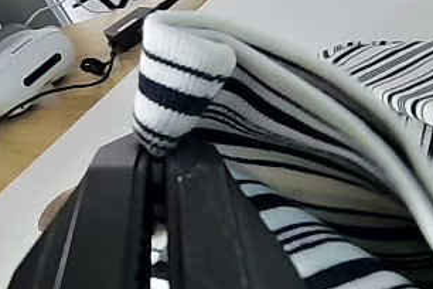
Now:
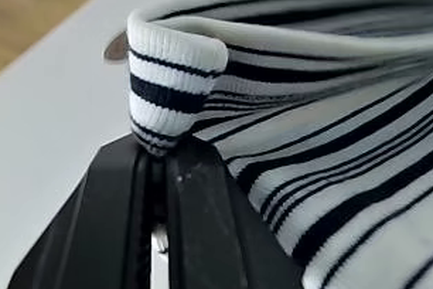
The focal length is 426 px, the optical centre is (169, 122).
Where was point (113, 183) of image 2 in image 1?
on the gripper
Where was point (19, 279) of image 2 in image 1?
on the gripper
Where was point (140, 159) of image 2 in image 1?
on the gripper
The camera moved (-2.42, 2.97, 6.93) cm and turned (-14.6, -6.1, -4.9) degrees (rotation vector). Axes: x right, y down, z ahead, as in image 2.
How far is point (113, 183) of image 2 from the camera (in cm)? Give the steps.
Same point in image 1: it moves with the camera, so can't triangulate
Depth ≈ 7.2 cm
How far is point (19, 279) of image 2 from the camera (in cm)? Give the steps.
Same point in image 1: it moves with the camera, so can't triangulate
Depth ≈ 6.2 cm
